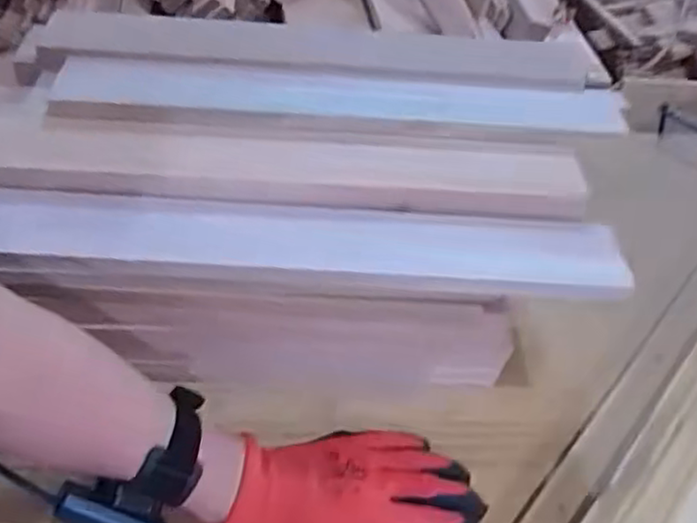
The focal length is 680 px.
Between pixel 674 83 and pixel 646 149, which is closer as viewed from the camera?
pixel 646 149

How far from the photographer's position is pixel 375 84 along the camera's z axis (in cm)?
54.9

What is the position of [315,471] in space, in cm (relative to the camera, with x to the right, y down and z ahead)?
(-2.1, 13.7, 44.0)

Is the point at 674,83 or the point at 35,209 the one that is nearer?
the point at 35,209

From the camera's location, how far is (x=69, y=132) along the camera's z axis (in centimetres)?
48.9

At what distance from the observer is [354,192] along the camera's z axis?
491 millimetres

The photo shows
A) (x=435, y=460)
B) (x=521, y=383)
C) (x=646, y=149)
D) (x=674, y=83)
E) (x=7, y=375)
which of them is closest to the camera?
(x=7, y=375)

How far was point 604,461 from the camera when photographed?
0.495m

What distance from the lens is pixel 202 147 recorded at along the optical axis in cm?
49.7

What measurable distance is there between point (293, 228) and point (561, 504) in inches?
10.54

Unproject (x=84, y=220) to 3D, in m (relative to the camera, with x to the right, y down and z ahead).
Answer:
(-0.180, -0.028, 0.456)

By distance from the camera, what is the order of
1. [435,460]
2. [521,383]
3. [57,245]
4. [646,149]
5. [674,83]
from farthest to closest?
[674,83] → [646,149] → [521,383] → [435,460] → [57,245]

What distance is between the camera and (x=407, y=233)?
48.1cm

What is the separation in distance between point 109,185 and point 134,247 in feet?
0.213

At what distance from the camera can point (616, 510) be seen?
458mm

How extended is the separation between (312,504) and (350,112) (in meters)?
0.286

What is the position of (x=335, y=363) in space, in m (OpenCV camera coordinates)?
(-0.011, 0.080, 0.529)

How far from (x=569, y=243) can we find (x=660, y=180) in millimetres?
448

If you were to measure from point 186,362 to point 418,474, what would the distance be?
7.58 inches

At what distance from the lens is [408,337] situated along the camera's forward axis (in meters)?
0.499

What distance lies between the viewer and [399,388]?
547mm

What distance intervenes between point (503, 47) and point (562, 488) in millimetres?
372

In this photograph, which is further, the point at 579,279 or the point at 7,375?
the point at 579,279
